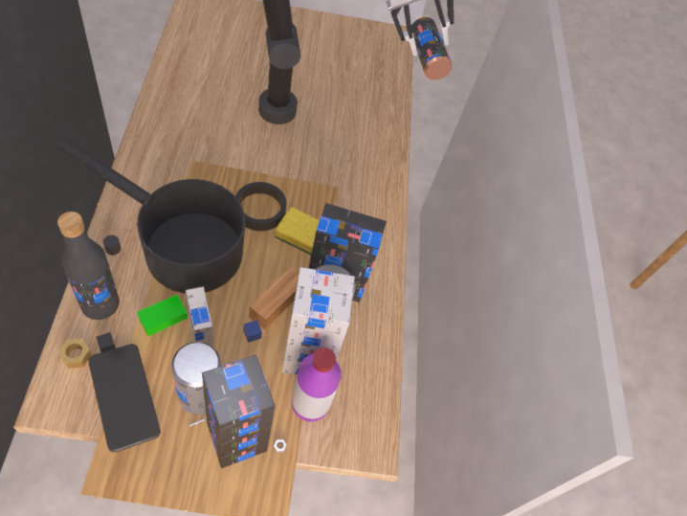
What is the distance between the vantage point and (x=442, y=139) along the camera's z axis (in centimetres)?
233.6

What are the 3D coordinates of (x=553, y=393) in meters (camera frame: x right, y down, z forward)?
(0.303, 0.196, 0.925)

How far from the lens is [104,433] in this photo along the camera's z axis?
90.3cm

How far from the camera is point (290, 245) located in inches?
44.36

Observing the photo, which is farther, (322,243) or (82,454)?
(82,454)

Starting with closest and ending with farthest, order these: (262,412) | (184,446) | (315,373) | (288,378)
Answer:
(262,412) → (315,373) → (184,446) → (288,378)

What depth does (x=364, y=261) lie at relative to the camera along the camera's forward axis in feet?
3.216

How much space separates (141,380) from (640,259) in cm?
180.2

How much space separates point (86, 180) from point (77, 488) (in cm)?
83.3

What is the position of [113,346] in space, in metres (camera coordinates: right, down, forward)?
(-0.353, 0.135, 0.966)

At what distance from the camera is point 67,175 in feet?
5.424

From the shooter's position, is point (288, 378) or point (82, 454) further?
point (82, 454)

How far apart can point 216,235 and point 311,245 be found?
6.62 inches

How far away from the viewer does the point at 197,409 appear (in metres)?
0.920

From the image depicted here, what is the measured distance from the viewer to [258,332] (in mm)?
1004

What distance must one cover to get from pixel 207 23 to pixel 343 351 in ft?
2.735

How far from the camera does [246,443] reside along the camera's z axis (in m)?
0.851
